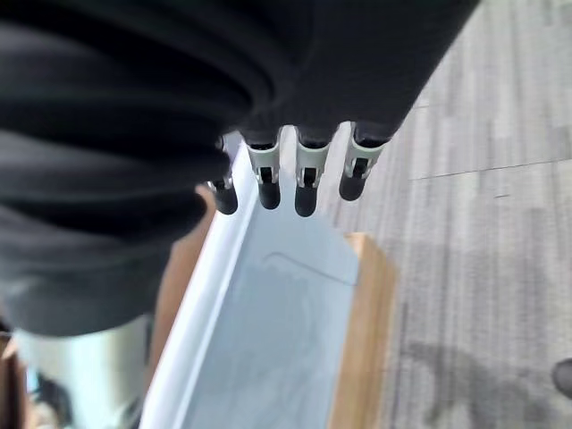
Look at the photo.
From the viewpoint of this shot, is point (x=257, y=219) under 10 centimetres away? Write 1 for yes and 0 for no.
0
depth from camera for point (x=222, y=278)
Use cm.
Roughly 23.1 centimetres
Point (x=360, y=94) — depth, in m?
Roughly 0.090 metres
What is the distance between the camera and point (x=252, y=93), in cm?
Roughly 6.9 centimetres
